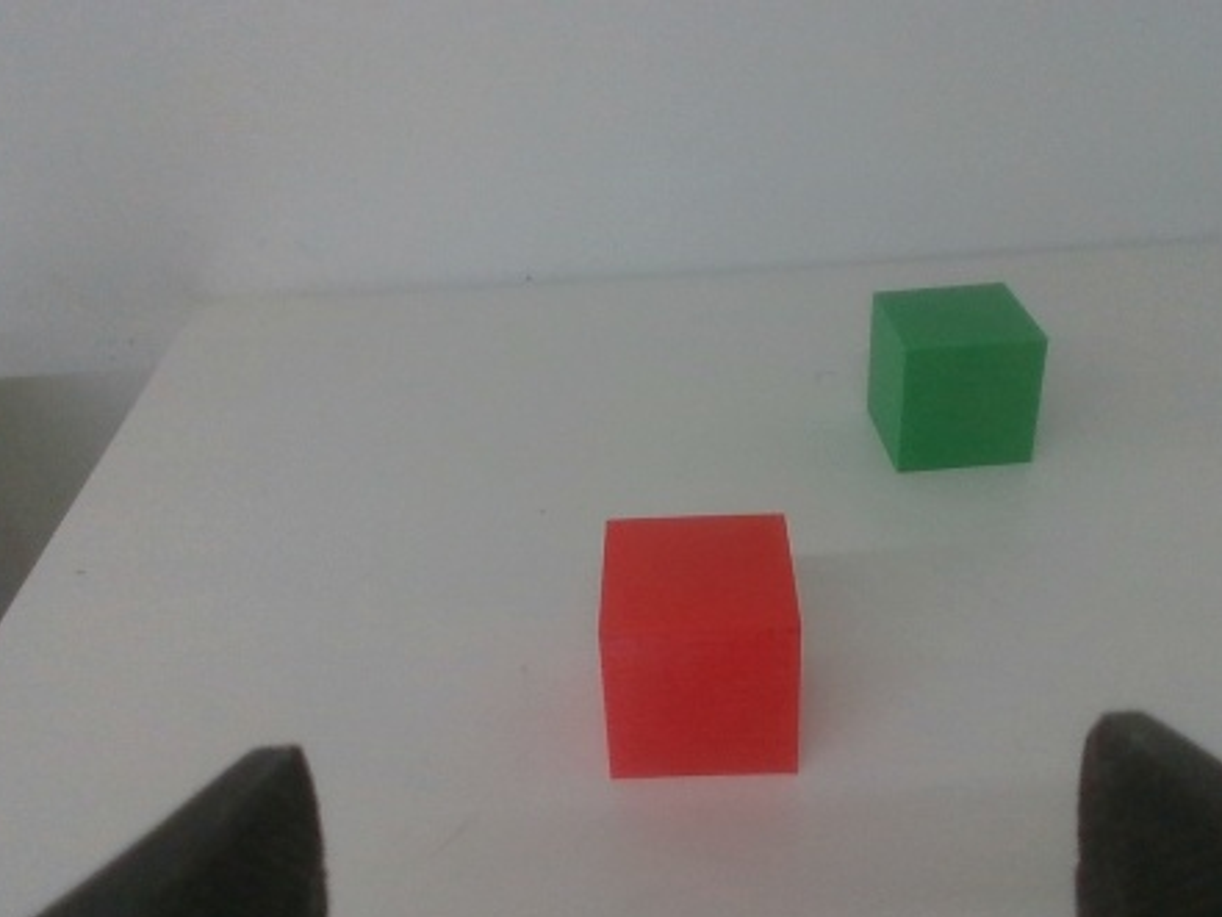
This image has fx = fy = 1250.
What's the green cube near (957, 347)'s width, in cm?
Approximately 6 cm.
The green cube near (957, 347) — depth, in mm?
It's 417 mm away.
